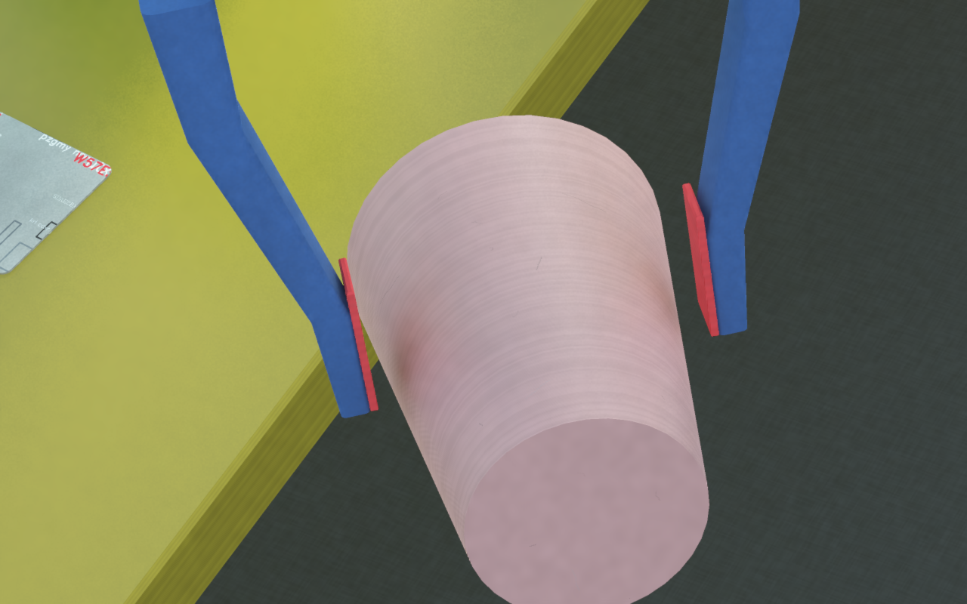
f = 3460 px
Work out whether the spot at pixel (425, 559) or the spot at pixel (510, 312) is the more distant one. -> the spot at pixel (425, 559)
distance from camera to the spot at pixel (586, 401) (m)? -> 0.69 metres
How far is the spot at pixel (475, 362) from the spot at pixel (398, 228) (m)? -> 0.05 metres
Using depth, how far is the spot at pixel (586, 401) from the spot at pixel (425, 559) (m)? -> 1.18 metres
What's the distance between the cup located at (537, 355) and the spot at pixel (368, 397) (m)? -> 0.04 metres
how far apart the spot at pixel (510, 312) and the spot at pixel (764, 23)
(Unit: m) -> 0.08 metres
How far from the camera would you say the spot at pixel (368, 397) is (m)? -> 0.73 metres
